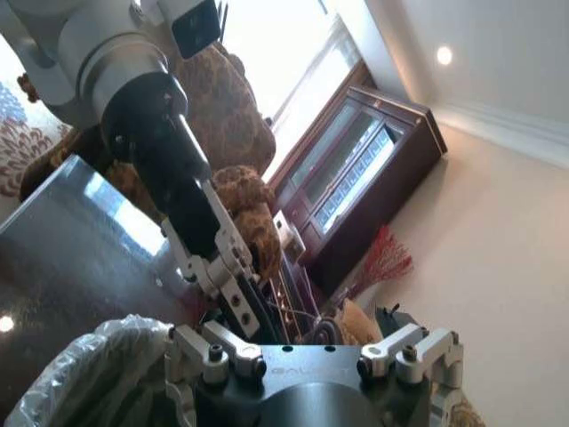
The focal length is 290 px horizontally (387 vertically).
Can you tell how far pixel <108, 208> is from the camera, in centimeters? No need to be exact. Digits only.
83
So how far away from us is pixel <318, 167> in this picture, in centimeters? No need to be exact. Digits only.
370
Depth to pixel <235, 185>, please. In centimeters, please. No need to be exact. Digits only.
170
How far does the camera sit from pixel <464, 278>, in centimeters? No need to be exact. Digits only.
219
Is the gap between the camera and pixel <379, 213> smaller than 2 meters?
No.
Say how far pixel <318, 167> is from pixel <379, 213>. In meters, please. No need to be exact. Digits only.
1.07
